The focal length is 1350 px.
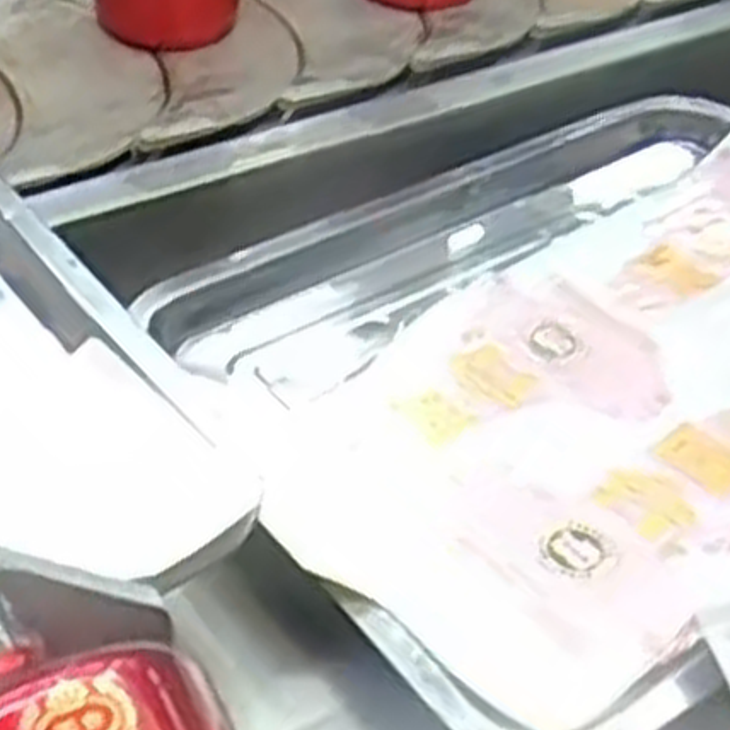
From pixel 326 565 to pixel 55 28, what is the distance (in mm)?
373

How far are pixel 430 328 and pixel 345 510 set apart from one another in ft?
0.416

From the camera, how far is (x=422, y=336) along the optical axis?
553mm

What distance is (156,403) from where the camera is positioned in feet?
1.432

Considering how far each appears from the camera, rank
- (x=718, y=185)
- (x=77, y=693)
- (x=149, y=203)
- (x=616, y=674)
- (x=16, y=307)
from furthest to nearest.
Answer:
(x=718, y=185), (x=149, y=203), (x=16, y=307), (x=616, y=674), (x=77, y=693)

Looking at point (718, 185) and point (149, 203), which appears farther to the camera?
point (718, 185)

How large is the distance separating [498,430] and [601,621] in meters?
0.090

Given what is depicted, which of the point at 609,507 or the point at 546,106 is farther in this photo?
the point at 546,106

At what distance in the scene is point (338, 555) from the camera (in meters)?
0.434

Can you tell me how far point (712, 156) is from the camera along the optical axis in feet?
2.218

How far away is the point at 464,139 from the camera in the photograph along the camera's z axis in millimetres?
633

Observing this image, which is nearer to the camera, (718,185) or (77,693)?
(77,693)

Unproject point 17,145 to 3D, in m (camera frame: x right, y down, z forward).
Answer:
(-0.162, -0.102, 0.614)

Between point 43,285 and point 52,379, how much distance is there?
0.146 feet

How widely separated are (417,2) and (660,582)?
1.315 feet

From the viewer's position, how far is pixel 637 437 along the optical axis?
0.518m

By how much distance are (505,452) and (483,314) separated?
80 mm

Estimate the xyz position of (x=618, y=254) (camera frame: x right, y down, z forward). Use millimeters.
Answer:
(111, -49, 597)

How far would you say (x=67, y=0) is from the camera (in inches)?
27.82

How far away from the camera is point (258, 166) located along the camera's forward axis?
0.581 meters

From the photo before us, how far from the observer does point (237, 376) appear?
0.531 metres

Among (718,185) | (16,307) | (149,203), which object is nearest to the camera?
(16,307)

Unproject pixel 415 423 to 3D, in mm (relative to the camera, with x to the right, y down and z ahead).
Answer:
(18, 22, 506)
